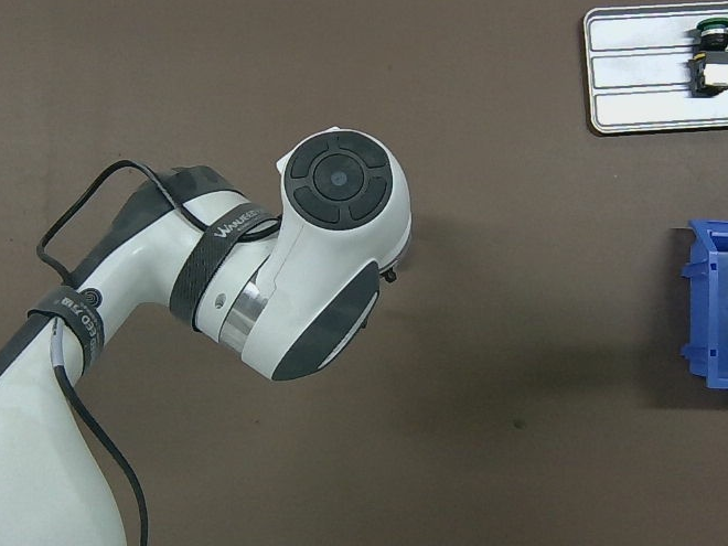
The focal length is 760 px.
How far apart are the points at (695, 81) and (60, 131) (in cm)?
72.6
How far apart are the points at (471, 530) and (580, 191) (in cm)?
39.6
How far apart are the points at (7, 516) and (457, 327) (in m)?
0.551
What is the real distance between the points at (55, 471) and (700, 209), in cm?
72.3
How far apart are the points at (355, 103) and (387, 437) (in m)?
0.380
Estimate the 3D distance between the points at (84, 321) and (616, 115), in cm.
64.4
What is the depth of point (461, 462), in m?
0.833
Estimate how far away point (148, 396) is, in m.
0.840
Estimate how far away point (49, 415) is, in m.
0.410
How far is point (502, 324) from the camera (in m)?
0.846
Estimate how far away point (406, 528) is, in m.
0.824
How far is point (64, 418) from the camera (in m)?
0.417
